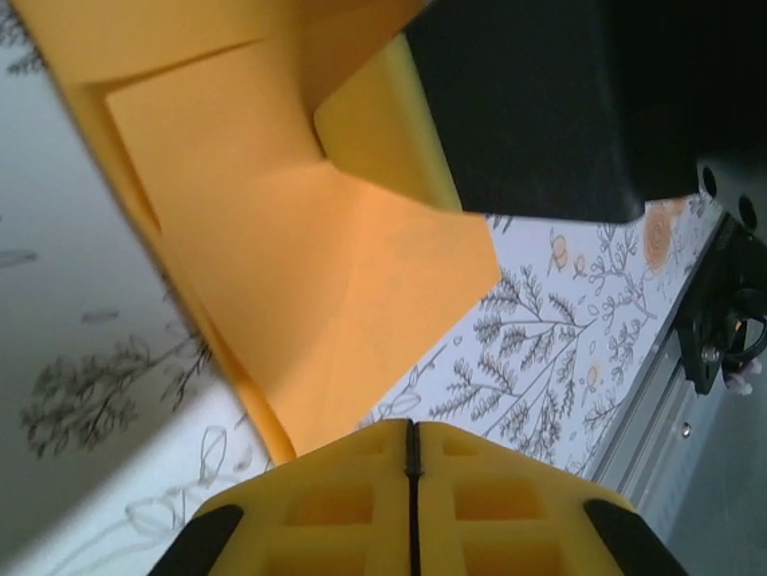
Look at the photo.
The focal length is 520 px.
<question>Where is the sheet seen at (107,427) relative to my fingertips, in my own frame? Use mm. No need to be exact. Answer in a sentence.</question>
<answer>Your fingertips get to the sheet seen at (107,427) if you move the hand 57 millimeters to the left, 1 millimeter up and 3 millimeters forward.</answer>
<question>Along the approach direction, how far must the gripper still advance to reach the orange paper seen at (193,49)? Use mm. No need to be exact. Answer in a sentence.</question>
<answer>Along where the gripper points, the separation between its tips and the orange paper is 40 millimeters.</answer>
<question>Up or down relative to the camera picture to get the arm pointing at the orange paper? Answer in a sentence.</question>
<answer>Pointing the TCP at the orange paper means moving it in the image up.</answer>
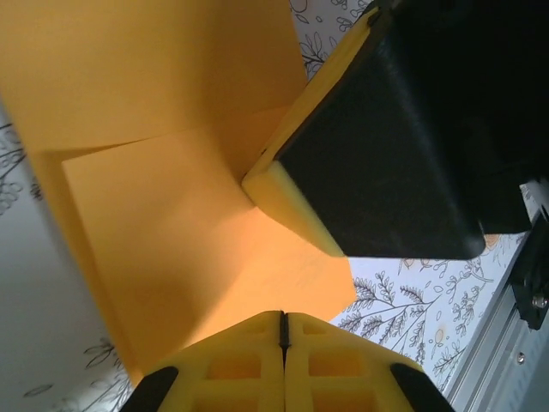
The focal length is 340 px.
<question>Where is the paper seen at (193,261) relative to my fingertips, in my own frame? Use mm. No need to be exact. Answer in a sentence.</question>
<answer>Your fingertips get to the paper seen at (193,261) if you move the hand 29 millimeters to the left, 8 millimeters up and 21 millimeters forward.</answer>
